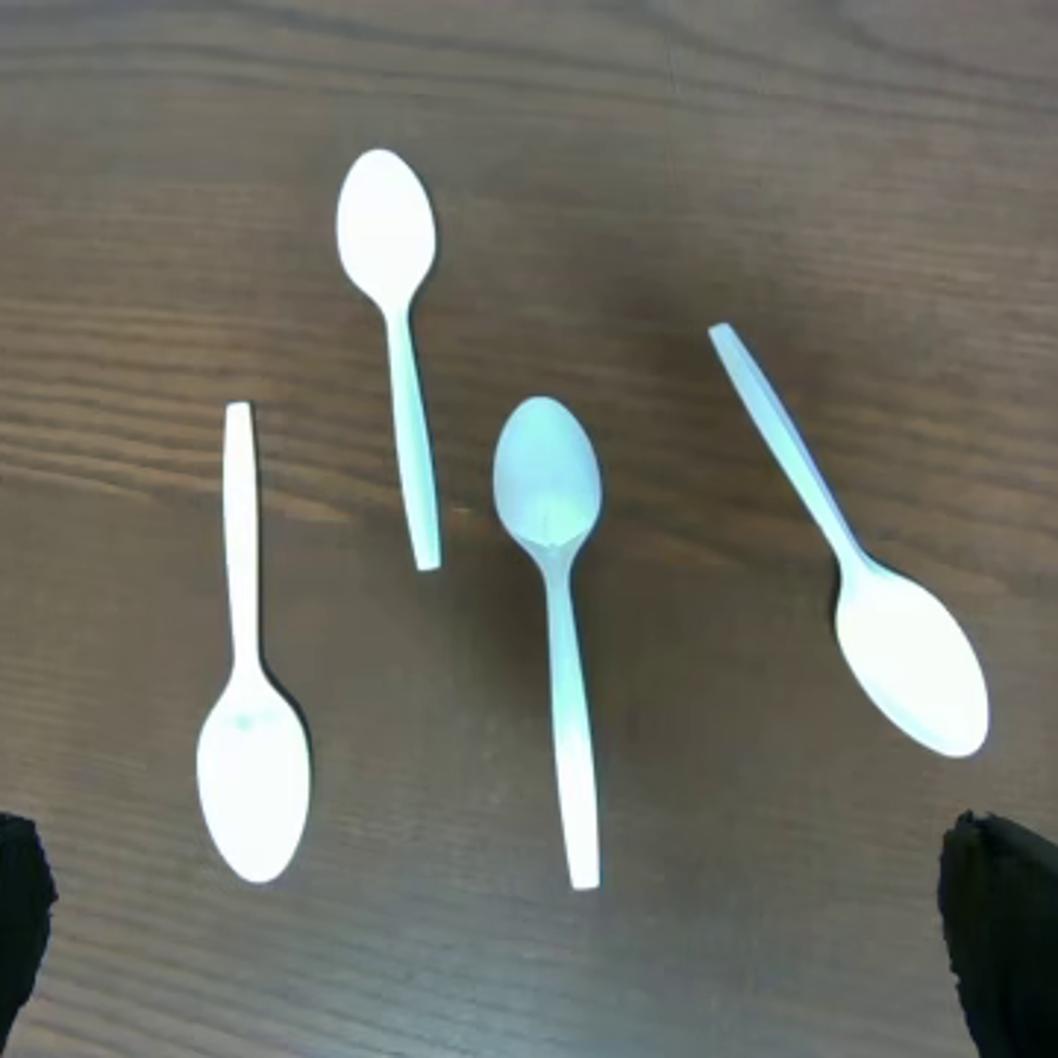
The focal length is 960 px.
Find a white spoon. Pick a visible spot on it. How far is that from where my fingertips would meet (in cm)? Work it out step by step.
Where the fingertips would meet: pixel (472, 868), depth ≈ 9.5 cm
White spoon: pixel (251, 750), depth ≈ 31.7 cm
Ahead = object depth − fingertip depth = 31.7 − 9.5 = 22.2 cm
Right of the fingertips ≈ -7.6 cm
Down from the fingertips ≈ 4.0 cm
Total distance = √(ahead² + right² + down²) = √(22.2² + (-7.6)² + 4.0²) = 23.8 cm
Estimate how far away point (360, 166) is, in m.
0.384
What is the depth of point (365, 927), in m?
0.298
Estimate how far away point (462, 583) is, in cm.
33.1
